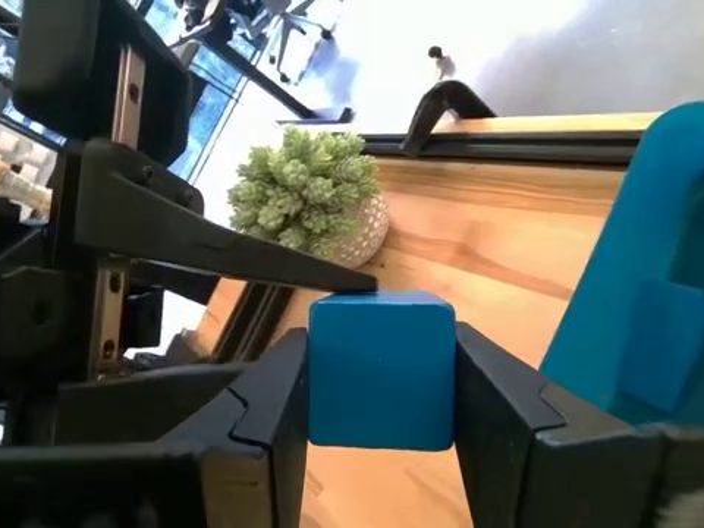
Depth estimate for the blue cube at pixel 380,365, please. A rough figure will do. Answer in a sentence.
From where the picture was taken, the blue cube at pixel 380,365 is about 95 millimetres away.
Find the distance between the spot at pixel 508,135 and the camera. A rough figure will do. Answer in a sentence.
The scene depth at the spot at pixel 508,135 is 395 millimetres.
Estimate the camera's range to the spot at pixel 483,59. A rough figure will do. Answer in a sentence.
The spot at pixel 483,59 sits 1751 millimetres from the camera.
